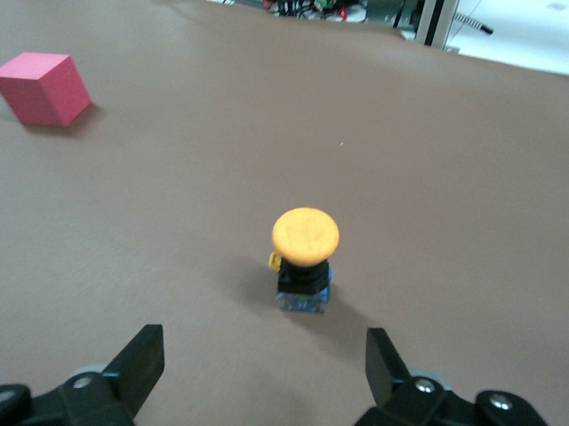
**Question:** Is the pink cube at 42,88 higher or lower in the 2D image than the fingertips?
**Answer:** higher

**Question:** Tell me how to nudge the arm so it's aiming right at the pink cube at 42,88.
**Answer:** left: 24.7 cm, up: 18.0 cm

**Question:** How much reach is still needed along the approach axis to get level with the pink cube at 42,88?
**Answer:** 21.0 cm

